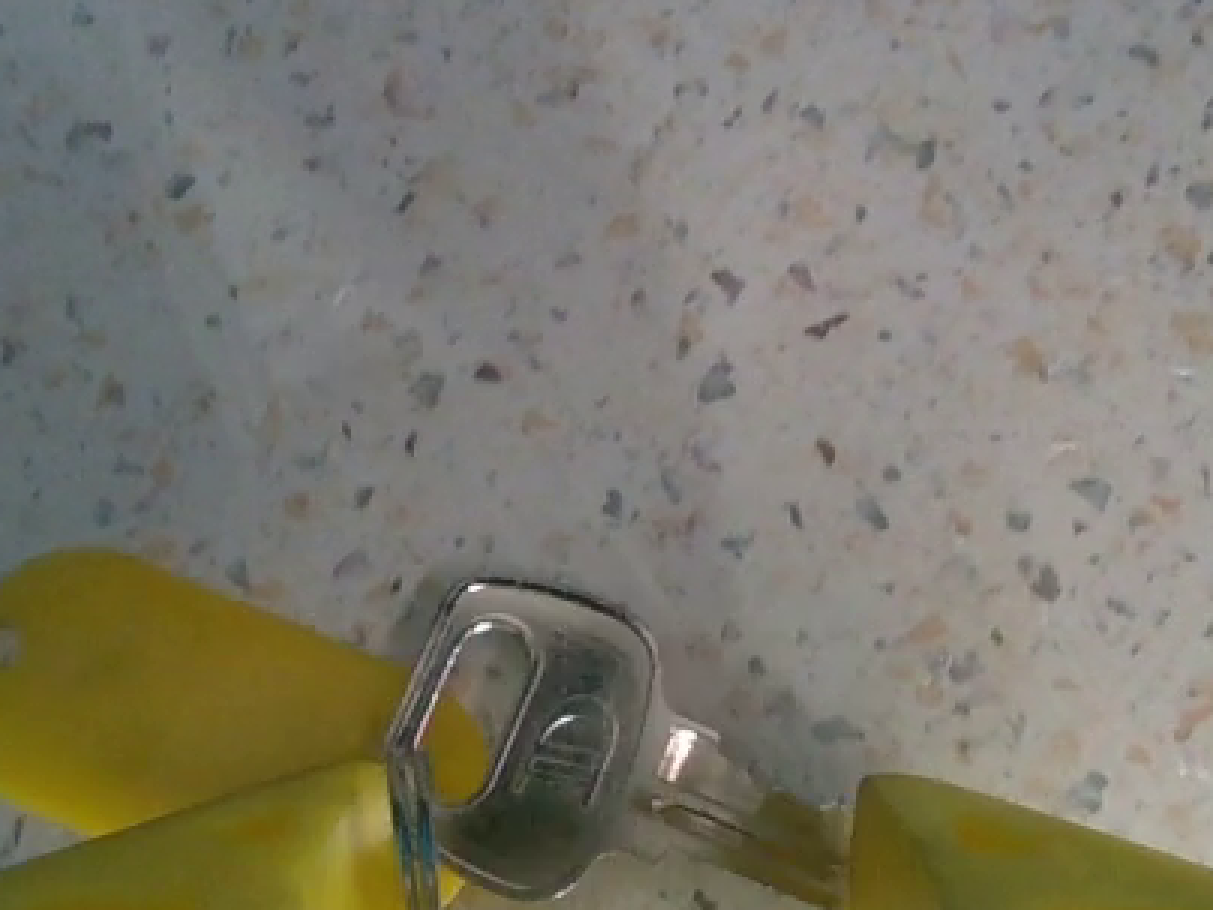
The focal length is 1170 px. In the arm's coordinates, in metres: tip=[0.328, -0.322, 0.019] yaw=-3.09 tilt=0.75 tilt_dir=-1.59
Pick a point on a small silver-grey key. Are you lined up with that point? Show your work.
Small silver-grey key: at (544, 740)
Spot straight below the gripper: (616, 832)
Error right in the picture ≈ -0.006 m
Error up in the picture ≈ 0.007 m
Picture right, in the arm's axes = (cos(yaw), sin(yaw)) = (cos(-3.09), sin(-3.09)) = (-0.999, -0.052)
Picture up, in the arm's axes = (-sin(yaw), cos(yaw)) = (0.052, -0.999)
Move = error right × picture right + error up × picture up = -0.006 × (-0.999, -0.052) + 0.007 × (0.052, -0.999) = (0.006, -0.007) m
Goal = tip + move = (0.328, -0.322) + (0.006, -0.007) = (0.334, -0.329) m
Distance to move = √(0.006² + (-0.007)²) = 0.009 m
Lined up (within 0.02 m)? 0.009 < 0.02, so yes
